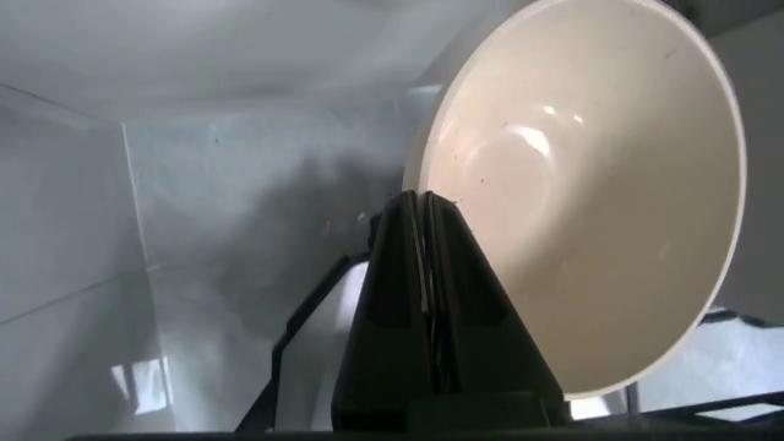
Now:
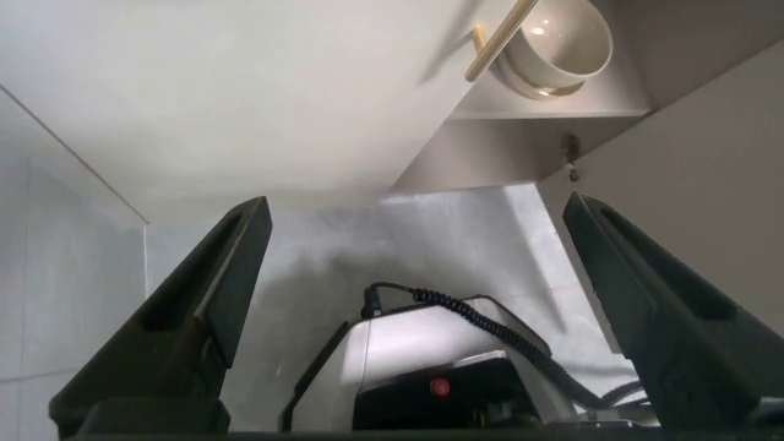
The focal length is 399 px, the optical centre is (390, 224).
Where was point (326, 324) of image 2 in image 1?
[337, 238]
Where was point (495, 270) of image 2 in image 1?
hidden
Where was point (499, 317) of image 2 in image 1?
hidden
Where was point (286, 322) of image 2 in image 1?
[292, 235]
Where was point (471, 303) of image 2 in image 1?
hidden
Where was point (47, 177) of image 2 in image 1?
out of view
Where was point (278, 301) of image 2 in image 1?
[283, 212]
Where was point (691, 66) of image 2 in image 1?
out of view
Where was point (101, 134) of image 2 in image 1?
out of view
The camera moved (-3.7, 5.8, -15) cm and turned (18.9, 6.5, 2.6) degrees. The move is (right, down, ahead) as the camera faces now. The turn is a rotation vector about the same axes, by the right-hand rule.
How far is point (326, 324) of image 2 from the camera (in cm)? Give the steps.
Match in image 1: (337, 238)
Lens distortion: small
With the camera's turn undone = (337, 238) rotated by (-18.9, -6.5, -2.6) degrees = (288, 382)
Shift in y = 382 - 324 = 58 px
Pixels from centre = 382 - 224 = 158 px
Depth = (focal length * move down - pixels from centre * move ahead) / shift = (399 * 5.8 - 158 * (-15)) / 58 = (2314.2 - (-2370)) / 58 = 4684.2 / 58 = 80.8 cm
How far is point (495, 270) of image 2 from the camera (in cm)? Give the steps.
Match in image 1: hidden, so can't triangulate
Depth ≈ 94.4 cm
